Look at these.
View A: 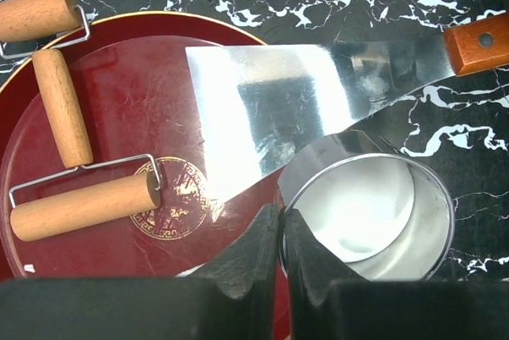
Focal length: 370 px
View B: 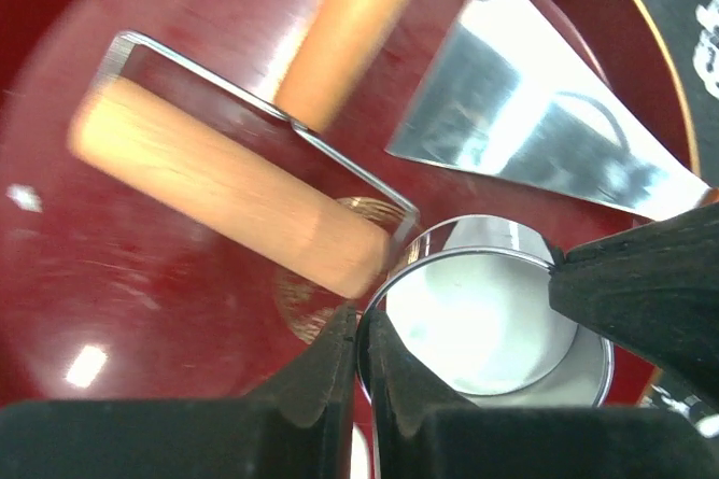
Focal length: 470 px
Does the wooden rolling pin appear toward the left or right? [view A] Left
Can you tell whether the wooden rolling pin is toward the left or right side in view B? Left
